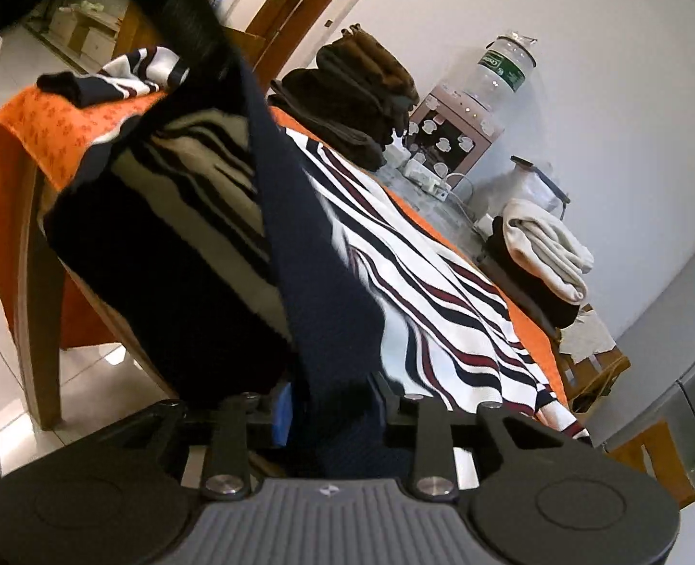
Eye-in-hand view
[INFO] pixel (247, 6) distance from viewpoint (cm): 220.2
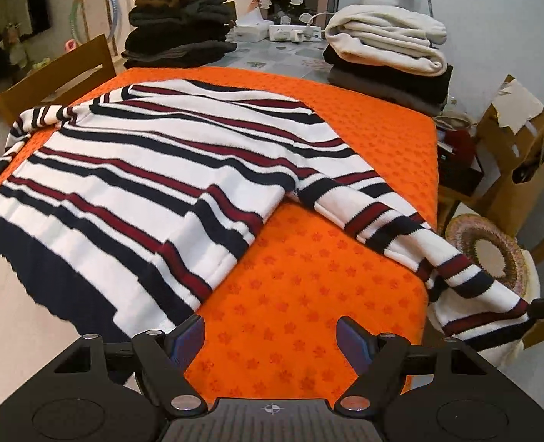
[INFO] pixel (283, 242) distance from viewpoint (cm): 29.2
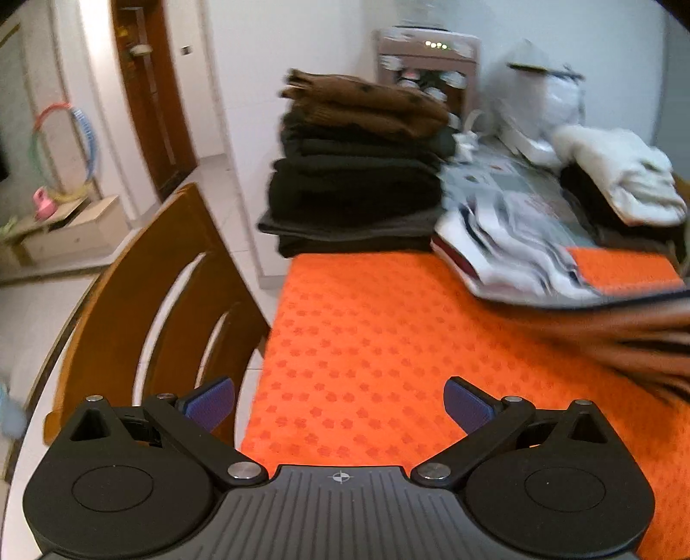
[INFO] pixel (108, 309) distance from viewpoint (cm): 29.9
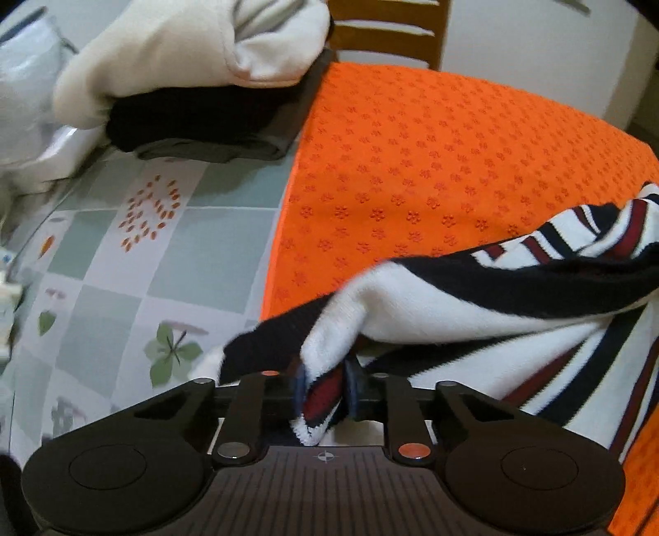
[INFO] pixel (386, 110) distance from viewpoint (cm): 30.8
